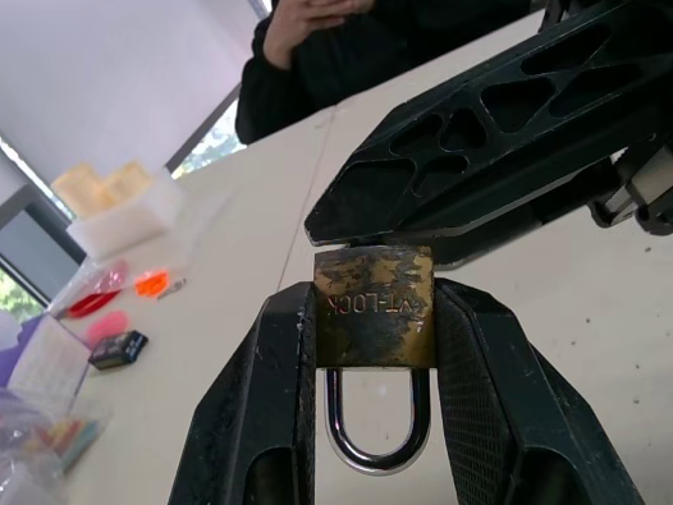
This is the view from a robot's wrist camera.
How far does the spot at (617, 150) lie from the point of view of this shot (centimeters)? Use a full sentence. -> Along the camera's viewing axis, the spot at (617, 150) is 9.2 centimeters out.
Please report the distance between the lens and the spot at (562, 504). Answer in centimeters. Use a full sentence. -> From where the picture was taken, the spot at (562, 504) is about 5.8 centimeters away.
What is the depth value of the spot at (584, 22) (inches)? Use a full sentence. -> The z-distance from the camera to the spot at (584, 22) is 3.7 inches.
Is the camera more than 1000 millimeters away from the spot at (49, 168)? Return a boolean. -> false
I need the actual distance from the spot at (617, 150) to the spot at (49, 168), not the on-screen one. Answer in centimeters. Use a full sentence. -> A string stretched from the spot at (617, 150) to the spot at (49, 168) would measure 92.4 centimeters.
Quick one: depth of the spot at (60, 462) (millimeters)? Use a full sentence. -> The z-distance from the camera to the spot at (60, 462) is 312 millimeters.
